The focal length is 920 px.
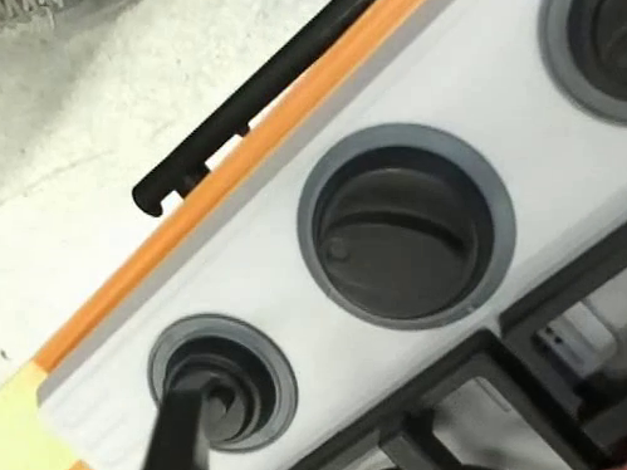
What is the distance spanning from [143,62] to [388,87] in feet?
2.34

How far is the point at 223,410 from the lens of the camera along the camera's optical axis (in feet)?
0.90

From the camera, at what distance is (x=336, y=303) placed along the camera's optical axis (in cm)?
26.5

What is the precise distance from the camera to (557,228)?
24.3cm

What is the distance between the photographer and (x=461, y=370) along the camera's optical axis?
0.830 feet

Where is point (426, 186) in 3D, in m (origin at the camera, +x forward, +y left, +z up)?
(0.237, -0.029, 0.012)

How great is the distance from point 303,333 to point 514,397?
0.214ft

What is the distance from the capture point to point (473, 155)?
0.24 meters

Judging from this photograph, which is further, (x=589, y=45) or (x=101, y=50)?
(x=101, y=50)

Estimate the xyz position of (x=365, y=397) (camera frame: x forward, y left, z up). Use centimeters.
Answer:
(27.7, -1.6, -5.0)

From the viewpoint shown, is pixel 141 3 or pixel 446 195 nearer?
pixel 446 195

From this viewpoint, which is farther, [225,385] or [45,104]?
[45,104]

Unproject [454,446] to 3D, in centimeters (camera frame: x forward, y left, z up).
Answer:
(26.9, -4.2, -6.3)

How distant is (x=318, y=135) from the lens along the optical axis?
25.3cm

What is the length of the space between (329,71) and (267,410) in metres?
0.10

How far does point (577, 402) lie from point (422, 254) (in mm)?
61

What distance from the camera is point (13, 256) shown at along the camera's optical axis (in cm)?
104.0

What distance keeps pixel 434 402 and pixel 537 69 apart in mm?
95

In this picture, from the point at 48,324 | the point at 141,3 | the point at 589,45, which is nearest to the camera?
the point at 589,45

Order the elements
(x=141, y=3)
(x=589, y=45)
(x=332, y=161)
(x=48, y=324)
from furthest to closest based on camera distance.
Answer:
(x=48, y=324)
(x=141, y=3)
(x=332, y=161)
(x=589, y=45)

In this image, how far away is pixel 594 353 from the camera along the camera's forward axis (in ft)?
0.82

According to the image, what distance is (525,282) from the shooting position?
0.25 meters
